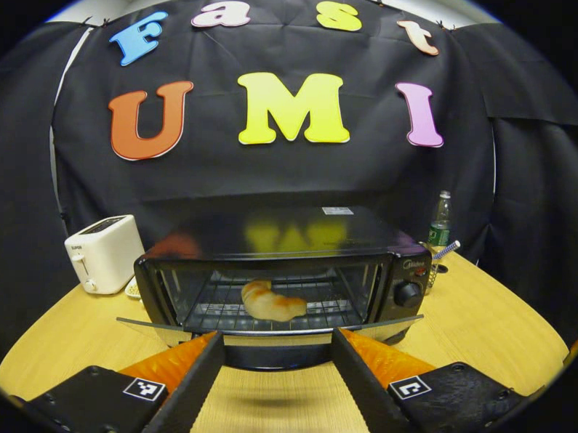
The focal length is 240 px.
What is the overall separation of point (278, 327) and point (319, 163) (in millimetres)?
528

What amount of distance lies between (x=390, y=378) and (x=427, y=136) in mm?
822

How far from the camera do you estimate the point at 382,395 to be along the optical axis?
0.06 m

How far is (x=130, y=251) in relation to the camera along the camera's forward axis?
1.586 feet

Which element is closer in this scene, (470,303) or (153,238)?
(470,303)

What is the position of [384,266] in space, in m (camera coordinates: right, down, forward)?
(0.097, 0.055, 0.215)

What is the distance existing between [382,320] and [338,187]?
1.661 feet

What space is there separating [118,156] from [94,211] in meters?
0.24

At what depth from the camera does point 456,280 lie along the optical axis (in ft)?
1.42

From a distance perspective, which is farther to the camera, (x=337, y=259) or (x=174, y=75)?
(x=174, y=75)

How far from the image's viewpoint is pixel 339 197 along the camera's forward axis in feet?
2.23

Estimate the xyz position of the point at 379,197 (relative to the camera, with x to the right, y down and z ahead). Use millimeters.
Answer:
(283, -72, 691)

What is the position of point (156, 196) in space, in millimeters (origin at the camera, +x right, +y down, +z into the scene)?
(-398, -76, 620)

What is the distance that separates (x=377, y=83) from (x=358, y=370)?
0.85m

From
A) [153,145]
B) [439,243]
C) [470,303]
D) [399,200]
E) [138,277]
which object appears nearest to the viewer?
[138,277]

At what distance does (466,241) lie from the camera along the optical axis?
74.1 centimetres

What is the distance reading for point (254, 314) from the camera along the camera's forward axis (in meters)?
0.27

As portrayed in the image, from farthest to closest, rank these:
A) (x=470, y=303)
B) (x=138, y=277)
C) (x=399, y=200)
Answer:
(x=399, y=200) > (x=470, y=303) > (x=138, y=277)

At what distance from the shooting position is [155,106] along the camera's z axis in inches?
22.11

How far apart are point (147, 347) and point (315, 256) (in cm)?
31.5

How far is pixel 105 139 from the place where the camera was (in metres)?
0.55

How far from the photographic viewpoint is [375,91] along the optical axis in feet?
2.06
